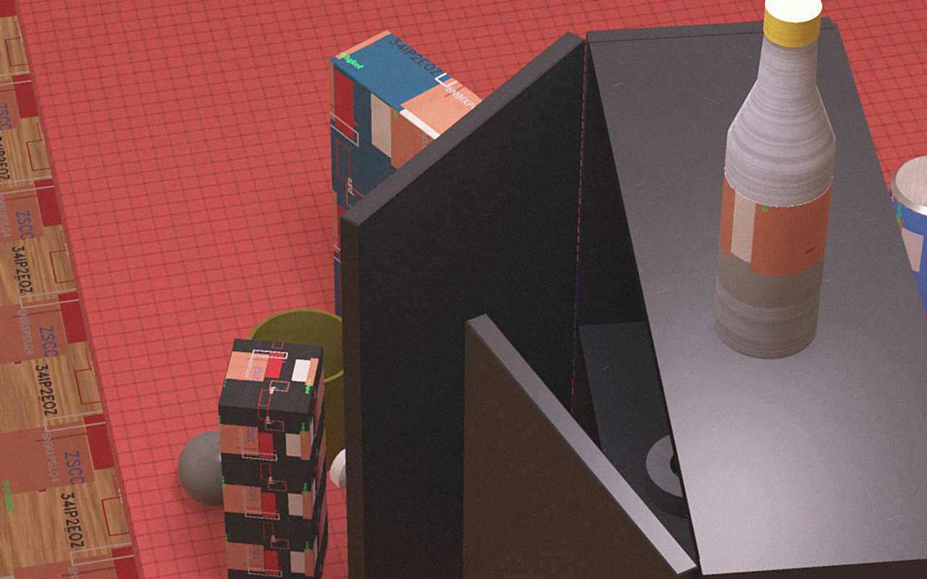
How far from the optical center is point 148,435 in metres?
2.610

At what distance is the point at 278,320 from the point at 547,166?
42.0cm

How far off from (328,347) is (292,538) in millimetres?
201

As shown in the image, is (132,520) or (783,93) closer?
(783,93)

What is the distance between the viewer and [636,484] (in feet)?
7.260

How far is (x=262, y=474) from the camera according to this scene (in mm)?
2384

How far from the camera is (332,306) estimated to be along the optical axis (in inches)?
107.15

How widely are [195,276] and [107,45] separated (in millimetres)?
318

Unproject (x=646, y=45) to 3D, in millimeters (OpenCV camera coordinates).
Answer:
(116, -156, 2162)

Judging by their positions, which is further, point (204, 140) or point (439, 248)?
point (204, 140)

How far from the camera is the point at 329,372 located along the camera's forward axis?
2585 millimetres

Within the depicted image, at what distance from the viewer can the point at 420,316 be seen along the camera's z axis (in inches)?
84.41

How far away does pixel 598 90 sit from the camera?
213.2 cm

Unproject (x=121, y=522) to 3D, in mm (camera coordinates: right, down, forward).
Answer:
(-362, 247, 3591)

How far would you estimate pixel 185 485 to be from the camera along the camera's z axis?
252.9 centimetres

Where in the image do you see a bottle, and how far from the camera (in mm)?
(776, 195), 1862 mm

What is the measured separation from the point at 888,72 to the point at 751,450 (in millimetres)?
1119

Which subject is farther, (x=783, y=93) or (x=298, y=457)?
(x=298, y=457)
